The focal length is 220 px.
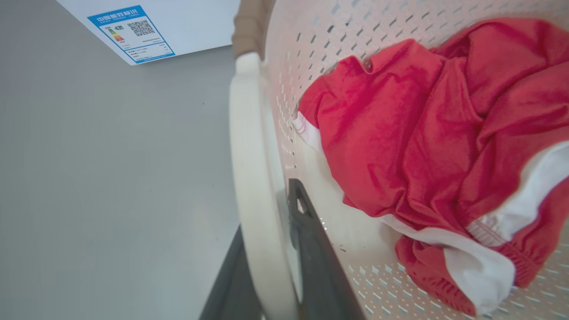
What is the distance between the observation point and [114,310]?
186 millimetres

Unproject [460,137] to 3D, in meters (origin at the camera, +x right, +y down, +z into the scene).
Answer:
(0.127, -0.023, 0.154)

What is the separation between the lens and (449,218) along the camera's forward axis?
5.97 inches

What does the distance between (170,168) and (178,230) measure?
5.5 cm

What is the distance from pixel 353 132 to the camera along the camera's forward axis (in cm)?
16.8

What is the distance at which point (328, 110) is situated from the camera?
6.88 inches

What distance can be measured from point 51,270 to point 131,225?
0.083 meters

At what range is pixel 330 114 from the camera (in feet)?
0.575

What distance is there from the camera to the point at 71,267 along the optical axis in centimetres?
18.2

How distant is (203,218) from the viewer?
0.195 m

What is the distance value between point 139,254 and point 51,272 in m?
0.080

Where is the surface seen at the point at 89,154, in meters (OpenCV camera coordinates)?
(-0.166, -0.013, 0.181)

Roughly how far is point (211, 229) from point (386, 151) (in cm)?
16.3

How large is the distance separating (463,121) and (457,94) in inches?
0.78

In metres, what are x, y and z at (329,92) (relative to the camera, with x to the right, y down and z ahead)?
(0.035, -0.060, 0.172)

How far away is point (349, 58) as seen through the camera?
16.8 centimetres

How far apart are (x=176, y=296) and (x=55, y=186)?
14.4cm

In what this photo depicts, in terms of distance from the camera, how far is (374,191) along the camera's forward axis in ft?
0.558
